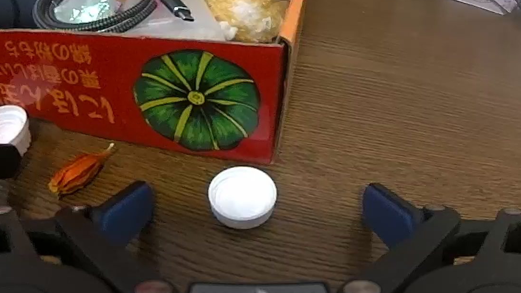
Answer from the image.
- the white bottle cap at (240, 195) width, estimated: 3.0 cm
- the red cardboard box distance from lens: 15.5 cm
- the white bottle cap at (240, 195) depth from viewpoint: 15.3 cm
